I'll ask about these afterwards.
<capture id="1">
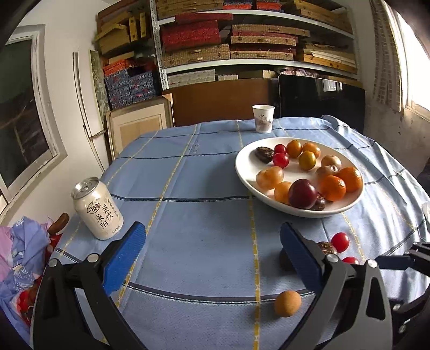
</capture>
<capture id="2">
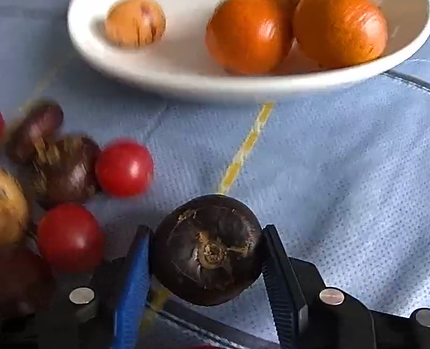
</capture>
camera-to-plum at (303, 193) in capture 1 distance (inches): 7.1
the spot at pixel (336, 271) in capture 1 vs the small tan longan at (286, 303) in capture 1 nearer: spot at pixel (336, 271) in capture 1
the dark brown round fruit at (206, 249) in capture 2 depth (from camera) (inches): 4.3
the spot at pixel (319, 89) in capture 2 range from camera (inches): 5.4
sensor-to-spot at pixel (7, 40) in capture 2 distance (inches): 10.5
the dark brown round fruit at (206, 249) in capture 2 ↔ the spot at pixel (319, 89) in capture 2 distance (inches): 3.3
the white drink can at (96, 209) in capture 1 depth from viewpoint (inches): 7.4
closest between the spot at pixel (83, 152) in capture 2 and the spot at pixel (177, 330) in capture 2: spot at pixel (177, 330) in capture 2
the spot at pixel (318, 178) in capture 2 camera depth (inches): 5.8
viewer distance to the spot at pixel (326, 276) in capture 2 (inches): 4.9
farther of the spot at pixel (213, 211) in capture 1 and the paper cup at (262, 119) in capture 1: paper cup at (262, 119) in capture 1
